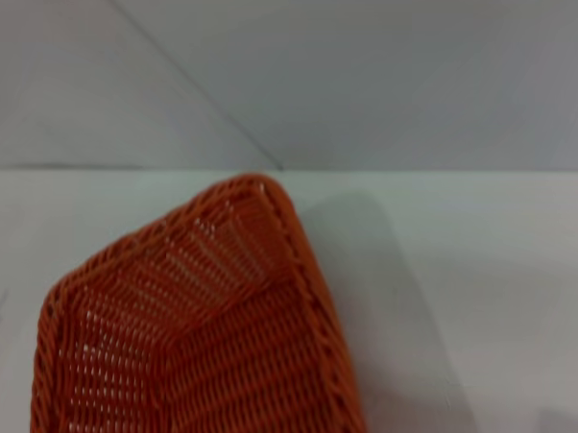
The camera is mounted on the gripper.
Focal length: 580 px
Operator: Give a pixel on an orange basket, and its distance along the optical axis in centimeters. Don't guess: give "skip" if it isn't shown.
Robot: <203, 337>, 45.8 cm
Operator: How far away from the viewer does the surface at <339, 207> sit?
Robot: I'd estimate 46.1 cm.
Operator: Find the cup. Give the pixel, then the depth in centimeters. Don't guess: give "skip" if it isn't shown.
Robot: skip
